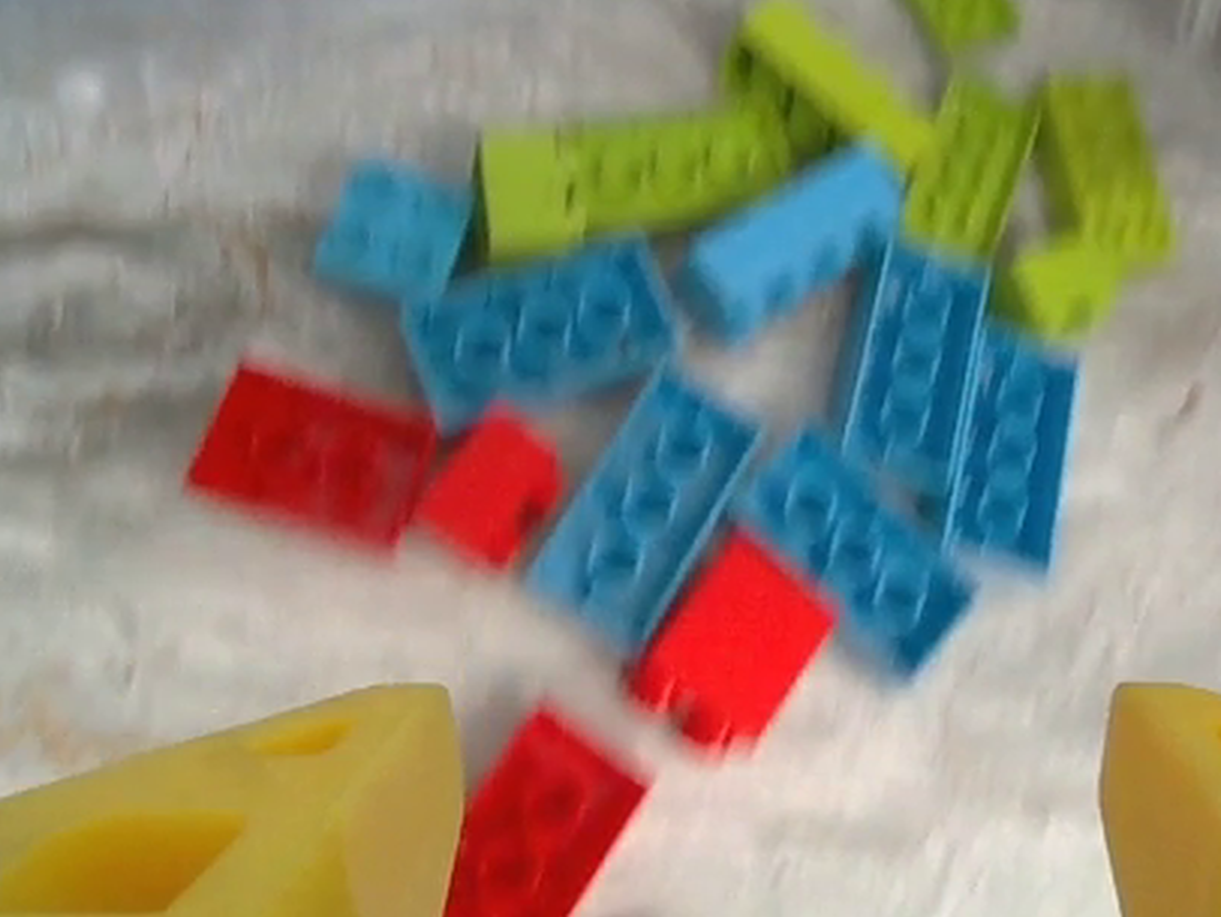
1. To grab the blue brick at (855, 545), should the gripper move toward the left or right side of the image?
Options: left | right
right
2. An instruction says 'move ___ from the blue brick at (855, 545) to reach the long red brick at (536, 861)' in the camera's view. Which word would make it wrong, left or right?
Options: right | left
right
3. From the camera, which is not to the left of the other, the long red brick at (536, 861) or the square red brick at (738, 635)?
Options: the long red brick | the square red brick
the square red brick
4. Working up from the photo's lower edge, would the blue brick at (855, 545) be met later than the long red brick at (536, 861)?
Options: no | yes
yes
